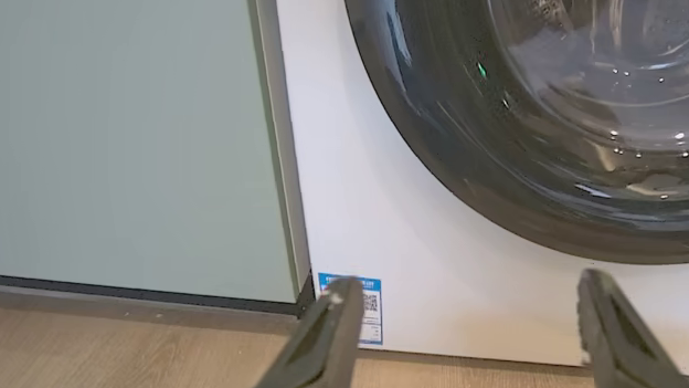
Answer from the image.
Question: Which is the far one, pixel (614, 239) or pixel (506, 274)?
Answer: pixel (506, 274)

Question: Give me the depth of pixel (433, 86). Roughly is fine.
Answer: 16 inches

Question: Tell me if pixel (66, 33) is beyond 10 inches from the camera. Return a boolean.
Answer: true

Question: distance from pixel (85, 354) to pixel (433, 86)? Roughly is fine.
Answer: 22 inches

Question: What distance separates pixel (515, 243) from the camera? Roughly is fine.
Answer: 20 inches

